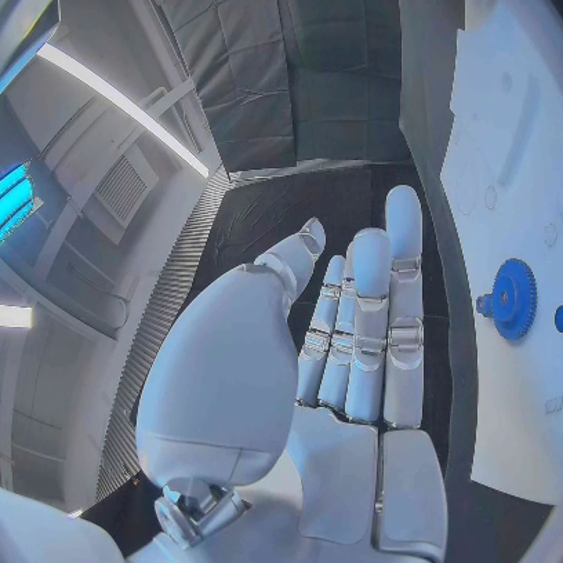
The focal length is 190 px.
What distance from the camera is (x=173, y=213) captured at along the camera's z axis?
5.120 ft

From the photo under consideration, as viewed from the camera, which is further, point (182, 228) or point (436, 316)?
point (182, 228)

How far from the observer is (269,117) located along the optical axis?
1029 millimetres

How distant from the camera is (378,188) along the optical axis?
92.8 cm

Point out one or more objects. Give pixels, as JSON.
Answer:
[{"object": "open palm", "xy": [353, 338]}, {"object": "board", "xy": [525, 145]}]

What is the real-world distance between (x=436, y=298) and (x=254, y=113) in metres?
1.270

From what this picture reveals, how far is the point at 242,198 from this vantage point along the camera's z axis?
1303 millimetres

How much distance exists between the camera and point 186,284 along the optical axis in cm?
108.0

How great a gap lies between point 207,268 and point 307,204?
0.656 meters

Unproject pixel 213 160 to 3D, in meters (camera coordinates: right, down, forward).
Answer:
(-0.772, -1.113, 1.916)

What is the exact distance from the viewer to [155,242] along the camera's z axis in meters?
1.413

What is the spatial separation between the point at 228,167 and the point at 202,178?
0.579m

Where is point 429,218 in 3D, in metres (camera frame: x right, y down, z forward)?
(0.732, -0.260, 0.748)

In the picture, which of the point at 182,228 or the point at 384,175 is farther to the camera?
the point at 182,228

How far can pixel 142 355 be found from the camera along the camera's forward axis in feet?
3.085

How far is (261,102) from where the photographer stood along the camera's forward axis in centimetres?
96.5

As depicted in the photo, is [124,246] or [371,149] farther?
[124,246]

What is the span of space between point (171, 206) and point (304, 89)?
56.60 inches
